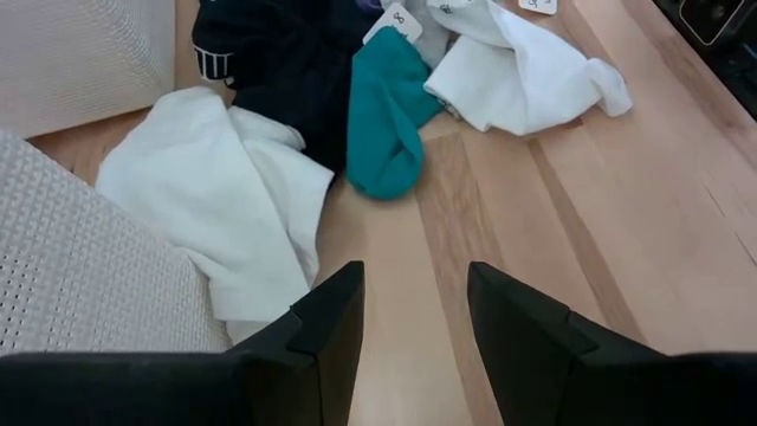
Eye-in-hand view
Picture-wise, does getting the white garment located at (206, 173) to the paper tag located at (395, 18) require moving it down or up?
Up.
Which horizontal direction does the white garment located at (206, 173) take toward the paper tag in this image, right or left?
Right.
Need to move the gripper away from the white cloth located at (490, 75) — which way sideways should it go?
Left.
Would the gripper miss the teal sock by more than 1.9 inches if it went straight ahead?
No.
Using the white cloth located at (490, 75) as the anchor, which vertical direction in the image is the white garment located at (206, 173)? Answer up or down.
Down.
